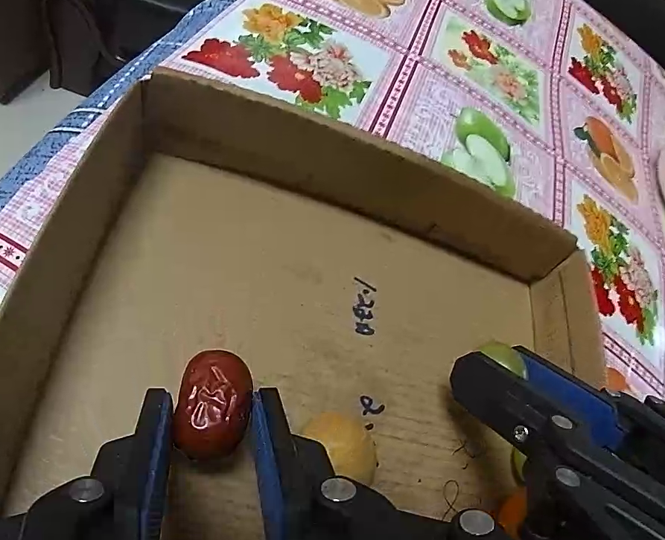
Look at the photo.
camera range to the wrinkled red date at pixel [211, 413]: 4.3 inches
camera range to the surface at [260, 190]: 7.1 inches
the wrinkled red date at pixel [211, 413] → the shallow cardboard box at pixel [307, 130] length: 4.1 inches
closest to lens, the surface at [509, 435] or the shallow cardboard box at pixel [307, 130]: the surface at [509, 435]
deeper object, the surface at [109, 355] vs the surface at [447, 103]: the surface at [447, 103]
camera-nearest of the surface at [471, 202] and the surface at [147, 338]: the surface at [147, 338]
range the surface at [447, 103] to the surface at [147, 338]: 8.9 inches
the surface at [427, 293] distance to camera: 7.3 inches
